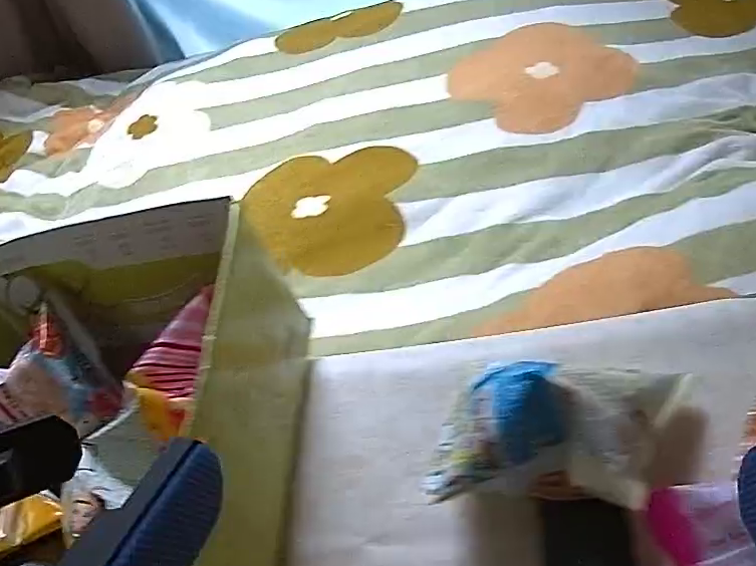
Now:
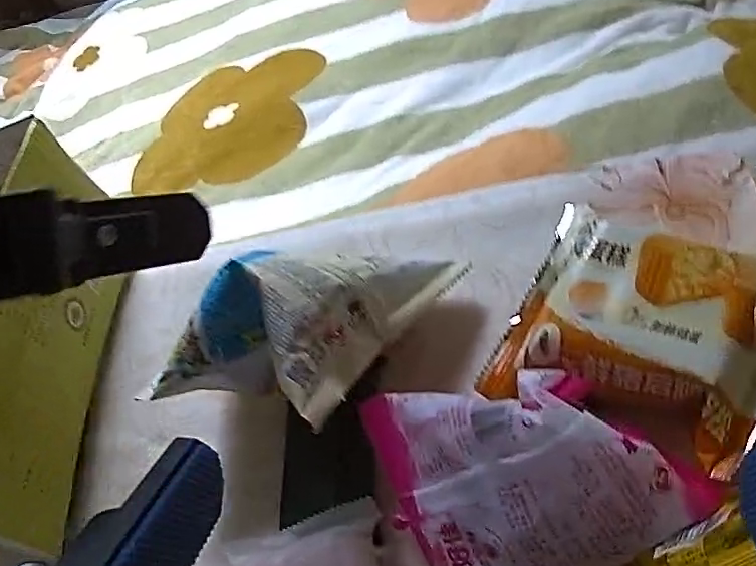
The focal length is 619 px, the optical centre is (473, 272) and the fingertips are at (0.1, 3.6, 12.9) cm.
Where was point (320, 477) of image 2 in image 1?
[587, 563]
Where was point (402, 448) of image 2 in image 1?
[687, 529]
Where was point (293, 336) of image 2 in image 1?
[616, 441]
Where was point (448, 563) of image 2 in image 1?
out of view
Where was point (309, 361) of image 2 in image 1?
[629, 462]
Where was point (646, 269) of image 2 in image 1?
out of view
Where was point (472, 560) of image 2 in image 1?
out of view
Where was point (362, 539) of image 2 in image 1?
out of view
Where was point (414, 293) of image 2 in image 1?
[665, 400]
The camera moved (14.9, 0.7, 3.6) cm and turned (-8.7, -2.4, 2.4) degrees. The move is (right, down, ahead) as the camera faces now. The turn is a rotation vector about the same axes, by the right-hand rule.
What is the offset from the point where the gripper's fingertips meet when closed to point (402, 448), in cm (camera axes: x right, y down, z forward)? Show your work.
In image 1: (687, 529)
Lens distortion: too large to triangulate
Depth by eye ~ 24.2 cm
Right of the camera ~ -2.9 cm
Down from the camera ~ 7.1 cm
Offset = (right, down, depth) - fingertips = (-2.9, 7.1, 24.2) - (0.1, 3.6, 12.9) = (-3.0, 3.5, 11.3) cm
Is that point where the fingertips would close? no
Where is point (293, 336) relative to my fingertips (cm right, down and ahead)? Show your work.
In image 1: (616, 441)
Lens distortion: small
Without the rotation = (616, 441) rotated by (8.7, 2.4, -2.4) degrees = (644, 338)
Shift in x = 644 - 293 = 351 px
Pixels from centre = 644 - 473 = 171 px
Depth = (focal length * move right - pixels from centre * move ahead) / shift = (619 * 14.9 - 171 * 3.6) / 351 = (9223.1 - 615.6) / 351 = 8607.5 / 351 = 24.5 cm
Right of the camera ~ -7.4 cm
Down from the camera ~ 2.6 cm
Offset = (right, down, depth) - fingertips = (-7.4, 2.6, 24.5) - (0.1, 3.6, 12.9) = (-7.5, -1.0, 11.6) cm
Is that point where the fingertips would close? no
